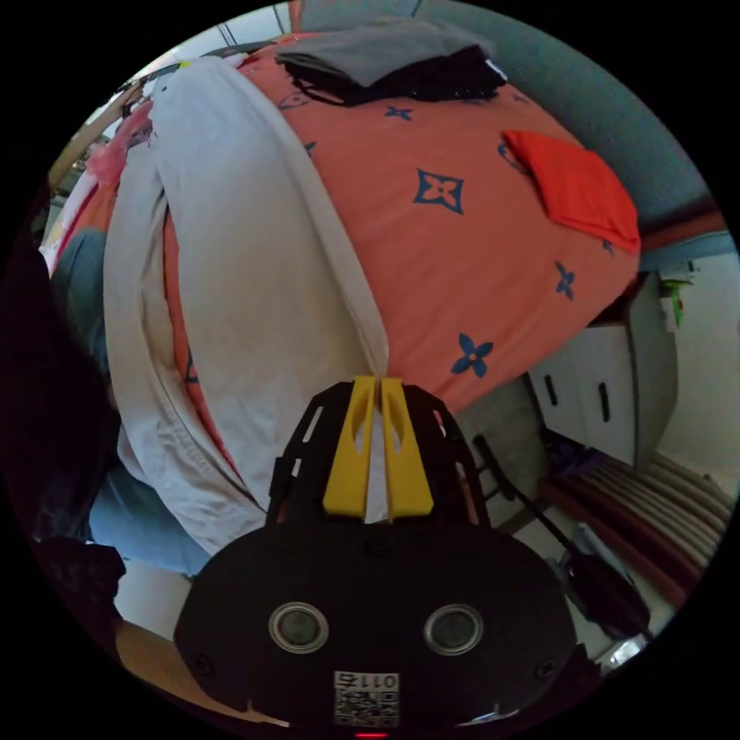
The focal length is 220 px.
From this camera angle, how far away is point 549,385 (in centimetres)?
61.1

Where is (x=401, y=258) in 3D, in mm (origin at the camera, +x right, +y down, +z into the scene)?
(27, -112, 184)

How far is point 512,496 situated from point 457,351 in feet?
3.379

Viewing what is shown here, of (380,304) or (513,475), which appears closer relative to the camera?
(380,304)

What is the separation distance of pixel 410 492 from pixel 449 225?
0.232 meters

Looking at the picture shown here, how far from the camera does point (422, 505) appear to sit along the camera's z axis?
0.193 feet

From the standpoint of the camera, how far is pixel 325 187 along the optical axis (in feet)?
0.562

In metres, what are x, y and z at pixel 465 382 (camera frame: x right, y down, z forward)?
(0.092, 0.004, 0.205)

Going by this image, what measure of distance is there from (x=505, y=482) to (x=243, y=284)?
1096mm

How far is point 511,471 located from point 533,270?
0.981 meters

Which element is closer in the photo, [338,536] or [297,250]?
[338,536]

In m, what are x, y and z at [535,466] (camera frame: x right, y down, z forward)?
(0.805, 0.432, 0.851)

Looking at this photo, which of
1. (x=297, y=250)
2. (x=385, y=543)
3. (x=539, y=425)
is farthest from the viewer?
(x=539, y=425)

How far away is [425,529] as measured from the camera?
0.048m

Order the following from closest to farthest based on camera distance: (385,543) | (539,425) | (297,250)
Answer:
(385,543) < (297,250) < (539,425)

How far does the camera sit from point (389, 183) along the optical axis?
0.565 feet

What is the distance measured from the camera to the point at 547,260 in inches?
7.45

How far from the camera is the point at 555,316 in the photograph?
0.664 feet

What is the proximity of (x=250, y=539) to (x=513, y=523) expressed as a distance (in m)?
1.371

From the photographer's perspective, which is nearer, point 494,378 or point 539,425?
point 494,378

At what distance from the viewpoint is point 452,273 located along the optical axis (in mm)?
185

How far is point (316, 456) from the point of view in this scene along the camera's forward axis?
0.073 meters
